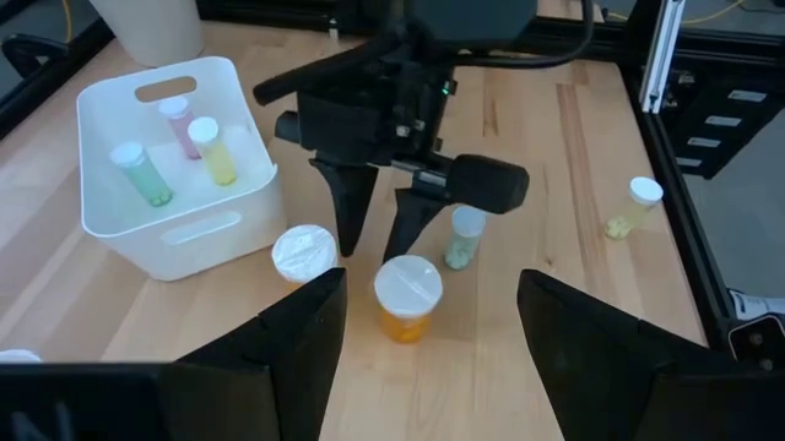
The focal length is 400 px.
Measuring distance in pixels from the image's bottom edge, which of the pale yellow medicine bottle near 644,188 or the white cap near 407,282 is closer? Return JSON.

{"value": "the white cap"}

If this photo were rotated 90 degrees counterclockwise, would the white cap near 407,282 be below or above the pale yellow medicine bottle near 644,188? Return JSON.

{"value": "below"}

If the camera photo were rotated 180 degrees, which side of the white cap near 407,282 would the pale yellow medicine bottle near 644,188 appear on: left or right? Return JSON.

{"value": "left"}

